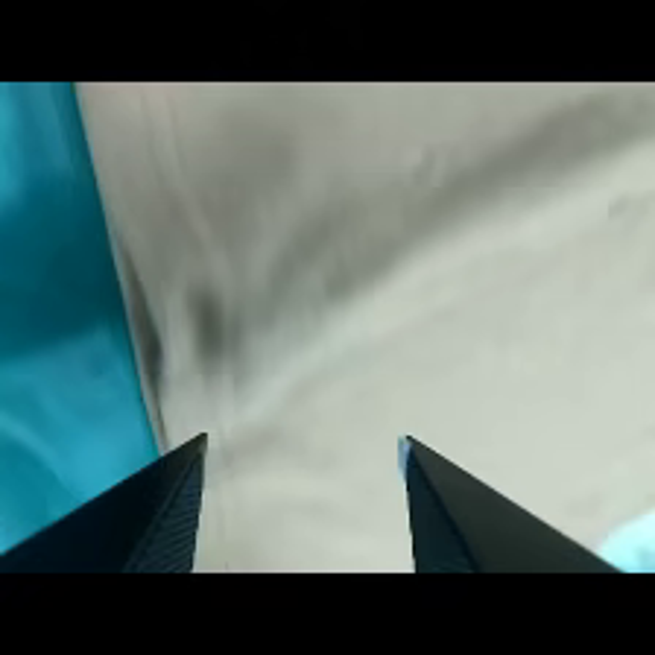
Could you estimate how far the surface at (133, 372) is from the camera?
207mm.
Pick the nearer of the surface at (92, 317) and the surface at (381, 331).
The surface at (92, 317).
depth of the surface at (653, 188)
287mm.
Could you estimate how far the surface at (445, 419) is from the camera?
290mm.
Depth reading at the surface at (565, 121)?
251mm.
What's the distance from my viewpoint to the surface at (147, 416)?
216mm.
Q: distance between the surface at (445, 419) and the surface at (147, 416)?
130mm.
